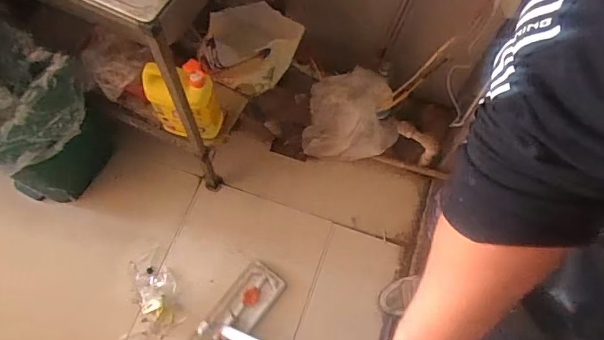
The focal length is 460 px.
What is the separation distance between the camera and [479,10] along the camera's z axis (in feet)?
3.460

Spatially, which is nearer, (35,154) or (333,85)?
(35,154)

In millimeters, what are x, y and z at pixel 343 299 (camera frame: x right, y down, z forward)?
(117, 366, 1299)

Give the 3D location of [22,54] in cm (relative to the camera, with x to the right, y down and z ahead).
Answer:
(-64.3, -26.6, 105.4)

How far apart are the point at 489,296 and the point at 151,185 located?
1.211 meters

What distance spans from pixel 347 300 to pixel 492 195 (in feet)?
3.383

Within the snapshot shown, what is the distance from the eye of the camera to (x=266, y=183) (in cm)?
143.5

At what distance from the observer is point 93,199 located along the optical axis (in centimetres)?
138.9

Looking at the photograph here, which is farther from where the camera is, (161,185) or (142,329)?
(161,185)

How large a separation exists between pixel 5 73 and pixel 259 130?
2.333 ft

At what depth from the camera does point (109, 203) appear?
4.540 ft

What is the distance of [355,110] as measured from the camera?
125.7 centimetres

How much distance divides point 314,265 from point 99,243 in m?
0.666

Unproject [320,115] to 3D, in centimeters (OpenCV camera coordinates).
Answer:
(5.5, -16.5, 138.2)

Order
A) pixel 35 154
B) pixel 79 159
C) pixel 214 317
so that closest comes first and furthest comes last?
1. pixel 35 154
2. pixel 214 317
3. pixel 79 159

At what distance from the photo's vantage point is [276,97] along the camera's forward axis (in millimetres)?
1557

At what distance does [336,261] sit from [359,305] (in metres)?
0.139

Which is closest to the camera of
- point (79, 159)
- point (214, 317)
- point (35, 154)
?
point (35, 154)

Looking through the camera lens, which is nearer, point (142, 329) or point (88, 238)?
point (142, 329)

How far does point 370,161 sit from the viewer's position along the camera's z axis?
4.747 ft

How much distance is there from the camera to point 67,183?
1.352 metres

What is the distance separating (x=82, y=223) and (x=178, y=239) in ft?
1.028

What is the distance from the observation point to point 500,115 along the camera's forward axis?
12.24 inches
